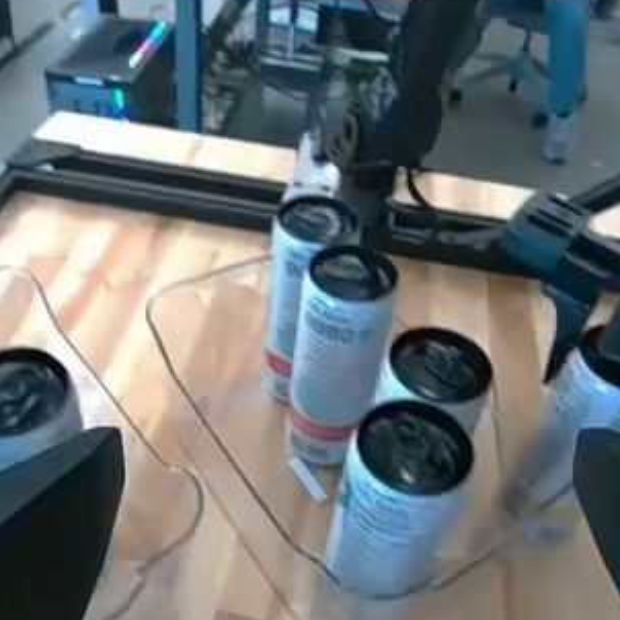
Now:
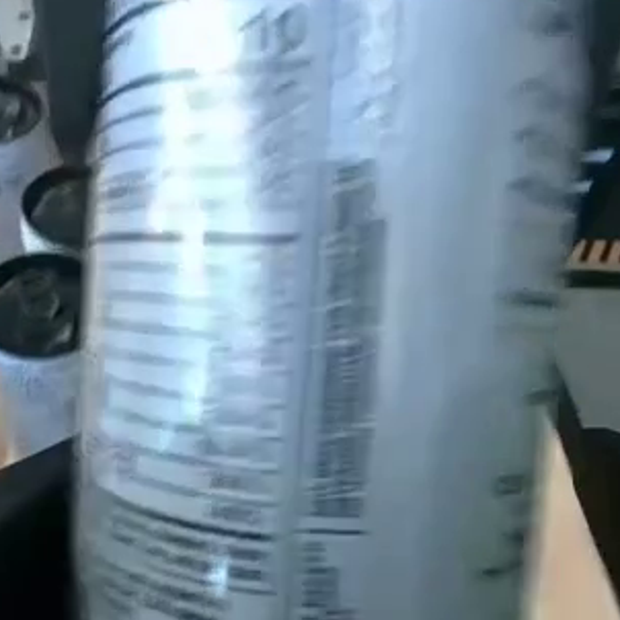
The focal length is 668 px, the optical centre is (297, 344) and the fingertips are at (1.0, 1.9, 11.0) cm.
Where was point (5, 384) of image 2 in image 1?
[368, 509]
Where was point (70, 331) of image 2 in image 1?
[441, 478]
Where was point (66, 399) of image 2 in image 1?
[416, 534]
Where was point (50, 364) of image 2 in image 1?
[421, 501]
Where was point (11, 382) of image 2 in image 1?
[376, 508]
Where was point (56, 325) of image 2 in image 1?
[426, 465]
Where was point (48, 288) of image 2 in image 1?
[419, 435]
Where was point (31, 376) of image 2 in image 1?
[396, 506]
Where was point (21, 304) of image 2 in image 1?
[395, 441]
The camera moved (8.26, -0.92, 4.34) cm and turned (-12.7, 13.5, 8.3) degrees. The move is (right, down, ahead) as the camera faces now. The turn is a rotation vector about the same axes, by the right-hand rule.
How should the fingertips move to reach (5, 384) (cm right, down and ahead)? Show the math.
Match in image 1: (368, 509)
Lens distortion: small
Without the rotation = (368, 509) rotated by (12.7, -13.5, -8.3) degrees = (222, 357)
Disparity in x = 222 - 5 = 217 px
Pixels from centre = 222 - 297 = -75 px
Depth = (focal length * move right - pixels from centre * move ahead) / disparity = (668 * 8.26 - (-75) * 4.34) / 217 = (5517.68 - (-325.5)) / 217 = 5843.18 / 217 = 26.9 cm
Right of the camera = (x - centre x) * depth / focal length = (5 - 297) * 26.9 / 668 = -11.8 cm
Down from the camera = (y - centre y) * depth / focal length = (384 - 344) * 26.9 / 668 = 1.6 cm
Offset = (right, down, depth) - fingertips = (-11.8, 1.6, 26.9) - (1.0, 1.9, 11.0) = (-12.8, -0.3, 15.9) cm
Would closing now pinch that exact spot? no
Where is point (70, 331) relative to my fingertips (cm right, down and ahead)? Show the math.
Match in image 1: (441, 478)
Lens distortion: small
Without the rotation = (441, 478) rotated by (12.7, -13.5, -8.3) degrees = (287, 317)
Disparity in x = 287 - 70 = 217 px
Pixels from centre = 287 - 297 = -10 px
Depth = (focal length * move right - pixels from centre * move ahead) / disparity = (668 * 8.26 - (-10) * 4.34) / 217 = (5517.68 - (-43.4)) / 217 = 5561.08 / 217 = 25.6 cm
Right of the camera = (x - centre x) * depth / focal length = (70 - 297) * 25.6 / 668 = -8.7 cm
Down from the camera = (y - centre y) * depth / focal length = (331 - 344) * 25.6 / 668 = -0.5 cm
Offset = (right, down, depth) - fingertips = (-8.7, -0.5, 25.6) - (1.0, 1.9, 11.0) = (-9.7, -2.4, 14.6) cm
Would closing now pinch that exact spot? no
